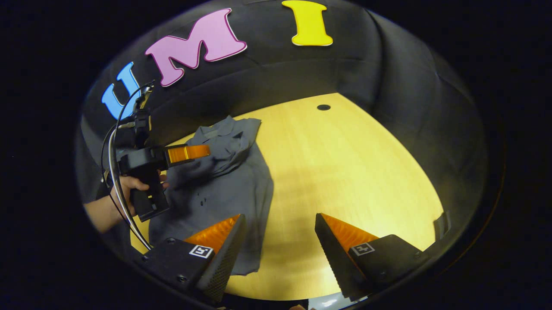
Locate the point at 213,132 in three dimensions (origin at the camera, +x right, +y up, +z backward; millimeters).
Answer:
(-291, 133, -574)

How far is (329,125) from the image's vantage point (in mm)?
412

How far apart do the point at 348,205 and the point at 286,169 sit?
172 mm

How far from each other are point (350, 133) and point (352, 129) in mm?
27

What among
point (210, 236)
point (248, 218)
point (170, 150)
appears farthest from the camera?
point (248, 218)

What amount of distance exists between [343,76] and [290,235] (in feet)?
2.270

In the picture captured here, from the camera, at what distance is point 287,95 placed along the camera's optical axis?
560 millimetres

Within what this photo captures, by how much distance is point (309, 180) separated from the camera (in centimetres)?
29.9

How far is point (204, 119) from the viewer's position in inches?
23.07

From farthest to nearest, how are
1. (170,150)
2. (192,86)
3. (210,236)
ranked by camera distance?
1. (192,86)
2. (170,150)
3. (210,236)

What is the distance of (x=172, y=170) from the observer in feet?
1.308

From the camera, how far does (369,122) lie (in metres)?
0.376

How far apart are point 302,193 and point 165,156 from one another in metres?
0.286

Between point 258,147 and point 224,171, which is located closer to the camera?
point 224,171

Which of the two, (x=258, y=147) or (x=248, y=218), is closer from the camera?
(x=248, y=218)

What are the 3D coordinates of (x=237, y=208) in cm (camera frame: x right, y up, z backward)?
(-8.9, -12.6, -28.3)

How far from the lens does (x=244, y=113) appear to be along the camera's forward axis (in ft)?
2.017

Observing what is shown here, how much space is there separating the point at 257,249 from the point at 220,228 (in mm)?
156

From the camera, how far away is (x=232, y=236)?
0.095 m

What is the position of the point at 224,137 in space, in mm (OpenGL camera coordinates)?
(-212, 95, -518)

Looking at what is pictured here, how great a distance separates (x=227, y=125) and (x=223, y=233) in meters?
0.561

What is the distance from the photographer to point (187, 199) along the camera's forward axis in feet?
1.091
